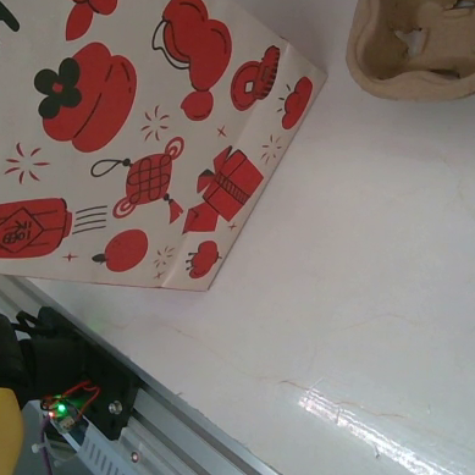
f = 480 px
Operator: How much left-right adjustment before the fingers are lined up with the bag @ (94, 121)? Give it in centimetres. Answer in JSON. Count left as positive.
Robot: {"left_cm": 9.3}
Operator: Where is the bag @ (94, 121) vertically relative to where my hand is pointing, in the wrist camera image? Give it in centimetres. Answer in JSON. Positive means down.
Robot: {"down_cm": -1.1}
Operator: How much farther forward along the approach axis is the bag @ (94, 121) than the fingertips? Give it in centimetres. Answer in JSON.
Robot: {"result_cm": 20.7}
